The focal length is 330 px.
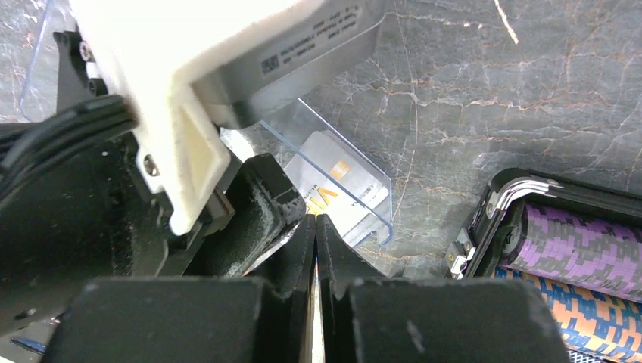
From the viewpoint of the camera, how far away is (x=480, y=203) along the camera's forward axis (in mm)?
198

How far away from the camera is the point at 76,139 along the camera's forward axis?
0.079 meters

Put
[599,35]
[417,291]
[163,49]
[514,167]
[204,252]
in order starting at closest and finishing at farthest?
1. [417,291]
2. [163,49]
3. [204,252]
4. [599,35]
5. [514,167]

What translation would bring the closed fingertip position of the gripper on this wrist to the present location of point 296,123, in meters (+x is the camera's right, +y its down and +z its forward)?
(-0.014, -0.056, 0.065)

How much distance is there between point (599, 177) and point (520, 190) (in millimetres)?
66

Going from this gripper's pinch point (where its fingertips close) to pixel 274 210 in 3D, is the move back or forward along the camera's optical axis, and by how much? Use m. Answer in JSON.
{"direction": "back", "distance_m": 0.063}

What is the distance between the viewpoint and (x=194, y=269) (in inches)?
4.62

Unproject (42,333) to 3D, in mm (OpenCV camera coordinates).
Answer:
(-324, 177, 379)

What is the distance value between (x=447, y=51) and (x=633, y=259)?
0.140 m

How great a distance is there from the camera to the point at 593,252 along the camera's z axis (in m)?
0.162

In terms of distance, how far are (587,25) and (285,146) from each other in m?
0.176

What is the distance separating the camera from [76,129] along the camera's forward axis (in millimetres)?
79

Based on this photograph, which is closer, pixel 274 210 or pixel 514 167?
pixel 274 210

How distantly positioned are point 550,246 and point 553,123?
0.230 feet

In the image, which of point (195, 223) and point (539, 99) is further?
point (539, 99)

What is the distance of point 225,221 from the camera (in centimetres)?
9.0

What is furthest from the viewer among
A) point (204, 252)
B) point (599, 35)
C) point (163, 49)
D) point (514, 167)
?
point (514, 167)

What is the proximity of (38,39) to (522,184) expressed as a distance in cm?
32.5

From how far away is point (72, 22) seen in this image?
0.218 m

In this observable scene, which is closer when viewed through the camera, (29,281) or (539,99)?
(29,281)

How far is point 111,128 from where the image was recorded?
3.25 inches

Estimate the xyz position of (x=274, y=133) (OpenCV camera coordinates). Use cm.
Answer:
(-3.0, -3.3, 21.6)

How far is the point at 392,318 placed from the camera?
32mm

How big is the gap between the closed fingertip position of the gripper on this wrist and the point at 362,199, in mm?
65

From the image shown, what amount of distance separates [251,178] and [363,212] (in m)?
0.134

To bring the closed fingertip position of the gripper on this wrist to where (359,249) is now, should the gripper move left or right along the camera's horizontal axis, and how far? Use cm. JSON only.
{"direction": "right", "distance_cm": 3.1}

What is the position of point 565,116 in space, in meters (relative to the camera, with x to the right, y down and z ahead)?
(0.136, -0.037, 0.180)
